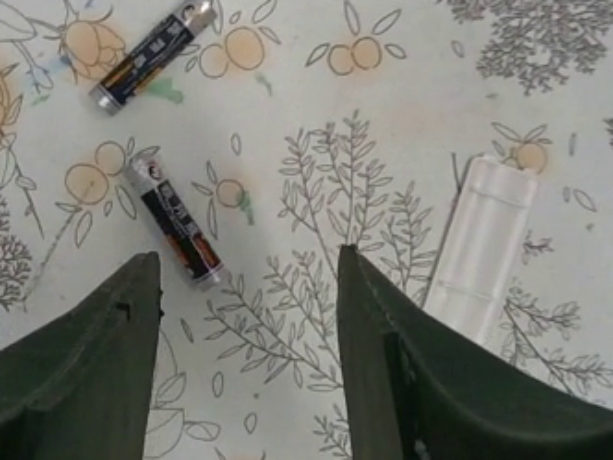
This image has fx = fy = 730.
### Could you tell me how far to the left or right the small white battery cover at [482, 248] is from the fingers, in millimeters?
Should be 71 millimetres to the right.

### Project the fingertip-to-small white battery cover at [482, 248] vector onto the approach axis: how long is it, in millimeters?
45 millimetres.

